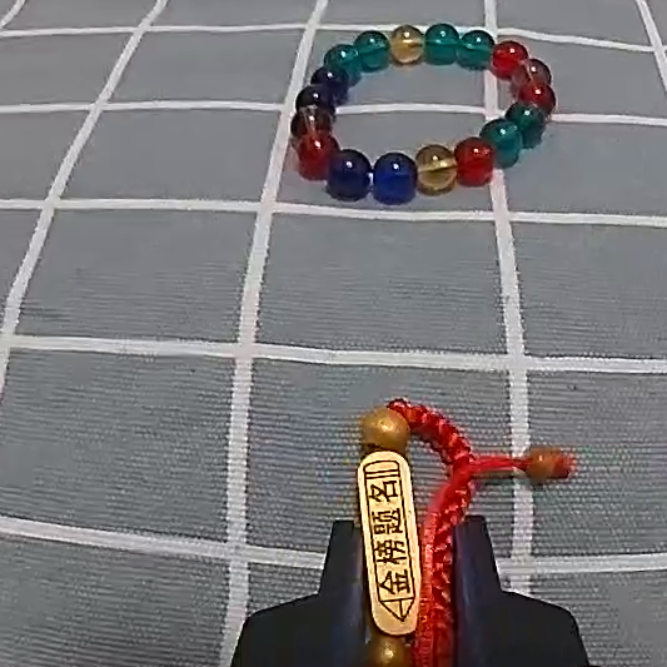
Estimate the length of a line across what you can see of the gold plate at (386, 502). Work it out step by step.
True size ≈ 2.9 cm
Opposite edges: (381, 451), (400, 634)
Size in pixels = √((400 − 381)² + (634 − 451)²) = 184 px
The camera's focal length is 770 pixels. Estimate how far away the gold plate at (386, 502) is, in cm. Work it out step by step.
Distance from the camera = focal length × true size / size in pixels = 770 × 2.9 / 184 = 12.1 cm
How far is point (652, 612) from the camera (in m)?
0.12
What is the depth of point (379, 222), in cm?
15.9
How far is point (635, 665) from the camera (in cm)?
11.5
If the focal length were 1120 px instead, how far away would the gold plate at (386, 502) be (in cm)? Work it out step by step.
Distance from the camera = focal length × true size / size in pixels = 1120 × 2.9 / 184 = 17.7 cm
